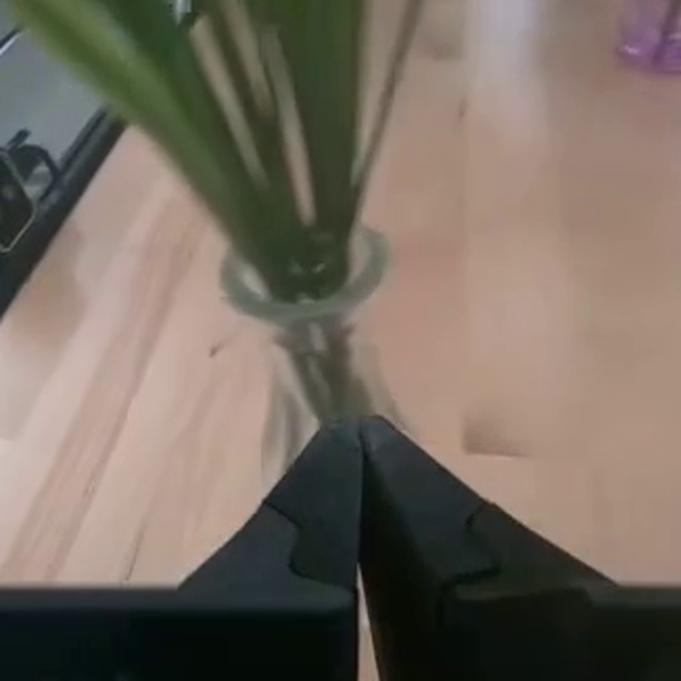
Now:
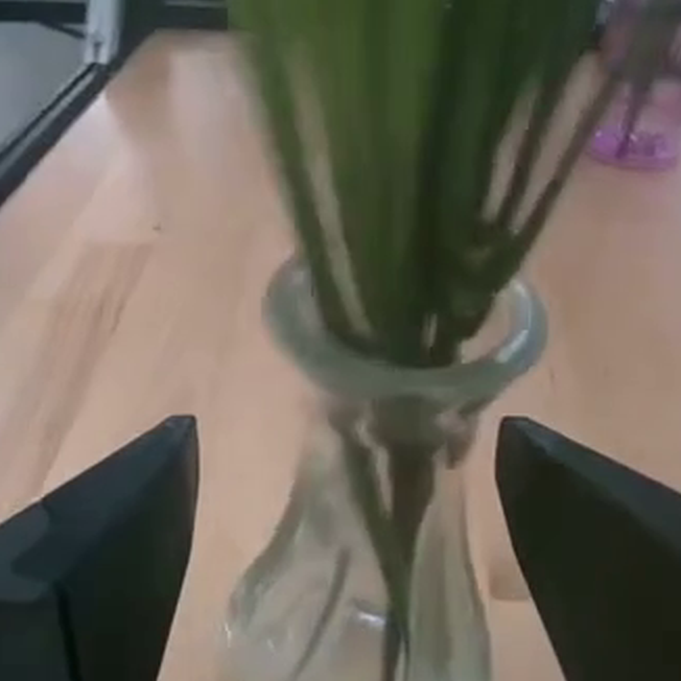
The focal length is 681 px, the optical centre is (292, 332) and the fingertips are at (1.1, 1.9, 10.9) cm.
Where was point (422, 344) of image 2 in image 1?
[317, 281]
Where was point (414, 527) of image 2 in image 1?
[342, 401]
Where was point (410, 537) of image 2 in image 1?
[340, 409]
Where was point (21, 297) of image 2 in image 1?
[119, 244]
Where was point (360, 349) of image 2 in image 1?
[281, 295]
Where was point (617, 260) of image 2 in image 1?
[637, 170]
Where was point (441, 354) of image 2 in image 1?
[332, 285]
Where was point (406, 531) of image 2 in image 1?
[337, 406]
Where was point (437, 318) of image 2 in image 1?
[322, 264]
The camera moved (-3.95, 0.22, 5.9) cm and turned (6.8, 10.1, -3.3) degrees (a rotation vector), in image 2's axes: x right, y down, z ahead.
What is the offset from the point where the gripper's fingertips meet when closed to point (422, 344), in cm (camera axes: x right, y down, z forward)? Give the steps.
Same point in image 1: (317, 281)
Lens distortion: small
With the camera's turn undone = (317, 281) rotated by (-6.8, -10.1, 3.3) degrees = (197, 360)
Disparity in x = 197 - 422 = -225 px
Pixels from centre = 197 - 292 = -95 px
Depth = (focal length * move right - pixels from centre * move ahead) / disparity = (681 * (-3.95) - (-95) * 5.9) / (-225) = (-2689.95 - (-560.5)) / (-225) = -2129.45 / (-225) = 9.5 cm
Right of the camera = (x - centre x) * depth / focal length = (422 - 292) * 9.5 / 681 = 1.8 cm
Down from the camera = (y - centre y) * depth / focal length = (344 - 332) * 9.5 / 681 = 0.2 cm
From the fingertips = (right, down, depth) - fingertips = (1.8, 0.2, 9.5) - (1.1, 1.9, 10.9) = (0.7, -1.7, -1.4) cm
Between the fingers? no
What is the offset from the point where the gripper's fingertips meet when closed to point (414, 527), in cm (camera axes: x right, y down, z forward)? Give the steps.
Same point in image 1: (342, 401)
Lens distortion: small
With the camera's turn undone = (342, 401) rotated by (-6.8, -10.1, 3.3) degrees = (215, 484)
Disparity in x = 215 - 414 = -199 px
Pixels from centre = 215 - 292 = -77 px
Depth = (focal length * move right - pixels from centre * move ahead) / disparity = (681 * (-3.95) - (-77) * 5.9) / (-199) = (-2689.95 - (-454.3)) / (-199) = -2235.65 / (-199) = 11.2 cm
Right of the camera = (x - centre x) * depth / focal length = (414 - 292) * 11.2 / 681 = 2.0 cm
Down from the camera = (y - centre y) * depth / focal length = (527 - 332) * 11.2 / 681 = 3.2 cm
From the fingertips = (right, down, depth) - fingertips = (2.0, 3.2, 11.2) - (1.1, 1.9, 10.9) = (0.9, 1.3, 0.3) cm
Between the fingers? maybe
